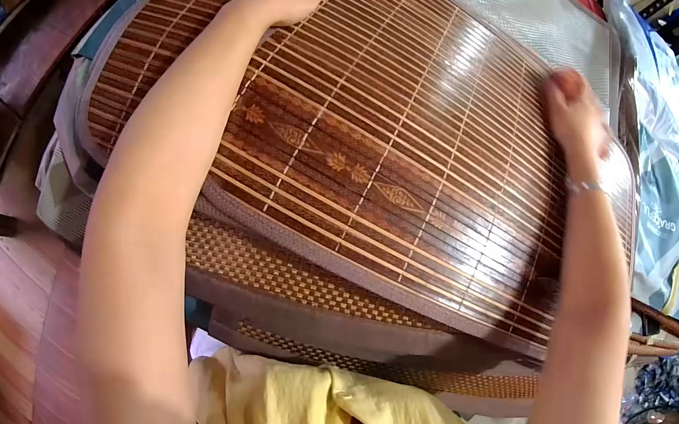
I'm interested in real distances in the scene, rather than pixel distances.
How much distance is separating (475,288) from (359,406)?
0.15 meters

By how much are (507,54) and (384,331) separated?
0.40 meters

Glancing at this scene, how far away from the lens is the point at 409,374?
1.132 feet

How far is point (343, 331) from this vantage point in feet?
1.03

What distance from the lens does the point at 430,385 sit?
0.35 metres

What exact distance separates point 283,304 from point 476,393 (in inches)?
10.99

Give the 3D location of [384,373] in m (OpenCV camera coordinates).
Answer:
(0.045, 0.185, 0.345)

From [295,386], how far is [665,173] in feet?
2.74

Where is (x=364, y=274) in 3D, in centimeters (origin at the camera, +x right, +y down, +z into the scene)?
(2.0, 5.2, 27.5)

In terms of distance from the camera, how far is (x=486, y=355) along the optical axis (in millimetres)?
320

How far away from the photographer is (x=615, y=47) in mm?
482

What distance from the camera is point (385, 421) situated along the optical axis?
23.4 cm

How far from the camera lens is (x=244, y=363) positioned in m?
0.32

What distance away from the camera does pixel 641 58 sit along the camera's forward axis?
0.46 m

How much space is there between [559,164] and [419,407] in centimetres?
33.2

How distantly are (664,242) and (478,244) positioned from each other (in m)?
0.56

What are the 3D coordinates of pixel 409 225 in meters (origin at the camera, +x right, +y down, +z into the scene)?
(0.061, 0.012, 0.287)

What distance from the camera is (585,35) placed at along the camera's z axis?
0.48 metres
